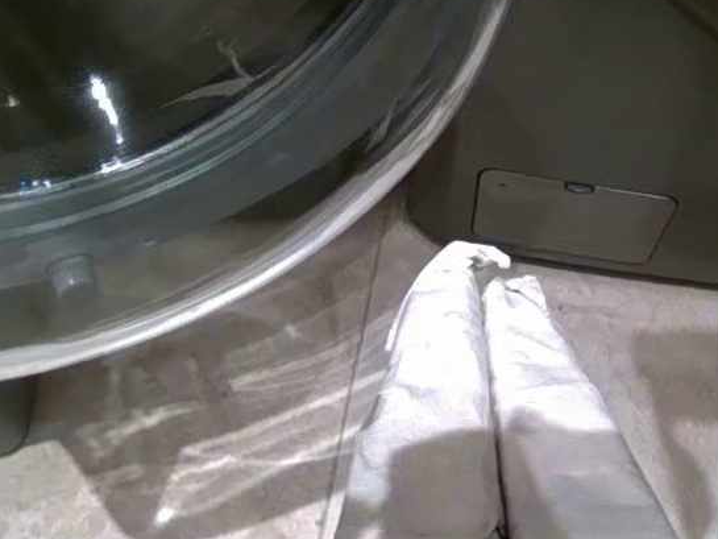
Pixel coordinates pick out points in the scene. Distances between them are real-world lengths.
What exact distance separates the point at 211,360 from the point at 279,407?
0.08 m

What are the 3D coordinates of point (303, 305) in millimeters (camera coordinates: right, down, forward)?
(-53, 36, 815)

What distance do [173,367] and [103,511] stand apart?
14.1 cm

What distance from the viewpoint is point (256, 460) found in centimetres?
74.3

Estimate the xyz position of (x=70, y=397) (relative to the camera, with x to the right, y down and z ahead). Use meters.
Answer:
(-0.261, 0.117, 0.778)

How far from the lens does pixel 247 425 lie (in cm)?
75.9

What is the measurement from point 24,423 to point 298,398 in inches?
9.30

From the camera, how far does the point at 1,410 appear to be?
702 mm

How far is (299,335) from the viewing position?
0.80 metres

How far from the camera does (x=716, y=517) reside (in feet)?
2.30

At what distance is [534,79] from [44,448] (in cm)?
51.5

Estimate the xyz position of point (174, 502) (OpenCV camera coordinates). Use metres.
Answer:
(-0.159, 0.201, 0.727)

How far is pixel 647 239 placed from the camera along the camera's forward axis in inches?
29.27

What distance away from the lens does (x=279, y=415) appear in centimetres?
76.2

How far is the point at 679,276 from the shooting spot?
2.573 ft

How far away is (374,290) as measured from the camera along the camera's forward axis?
32.25 inches
